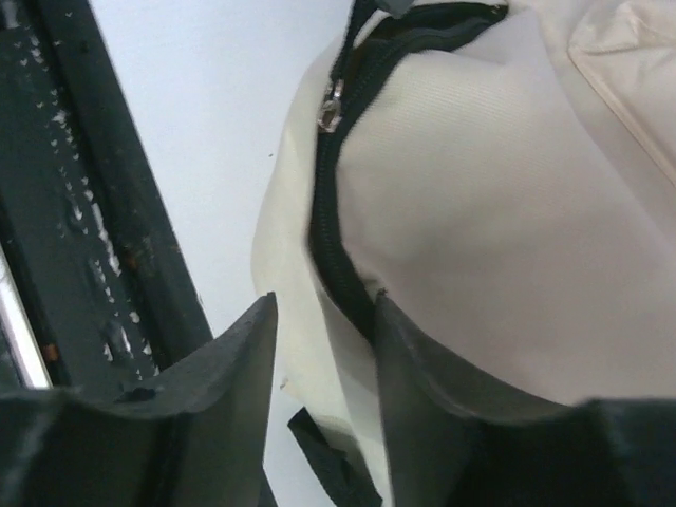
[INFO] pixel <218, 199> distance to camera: 25.9 centimeters
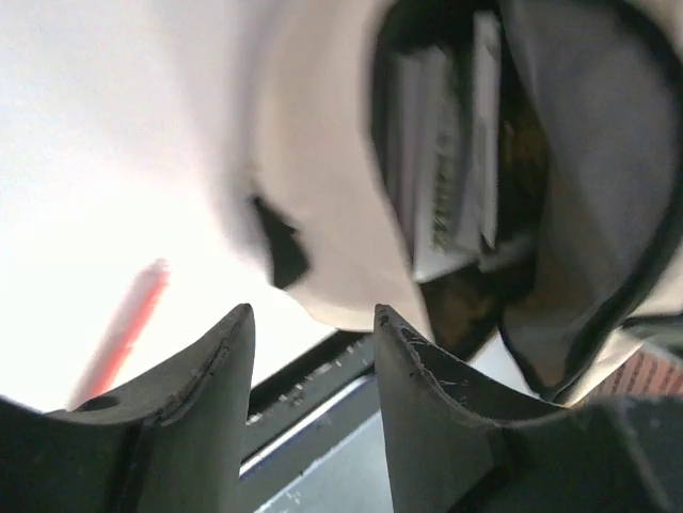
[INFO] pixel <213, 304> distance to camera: 33.1 centimeters
